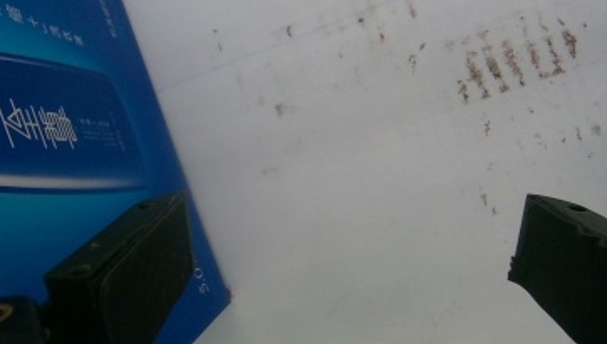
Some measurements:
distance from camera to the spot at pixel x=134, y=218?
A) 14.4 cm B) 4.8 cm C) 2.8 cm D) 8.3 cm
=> D
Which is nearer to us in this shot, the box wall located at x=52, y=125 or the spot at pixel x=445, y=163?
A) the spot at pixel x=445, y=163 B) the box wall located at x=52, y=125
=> B
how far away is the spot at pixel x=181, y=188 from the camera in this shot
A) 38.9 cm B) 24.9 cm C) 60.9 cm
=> B
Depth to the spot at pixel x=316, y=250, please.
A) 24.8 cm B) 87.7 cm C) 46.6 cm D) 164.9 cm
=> A
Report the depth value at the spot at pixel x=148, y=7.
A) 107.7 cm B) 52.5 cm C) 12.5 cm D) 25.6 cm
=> D
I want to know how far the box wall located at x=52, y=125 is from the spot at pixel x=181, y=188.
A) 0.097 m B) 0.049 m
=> A
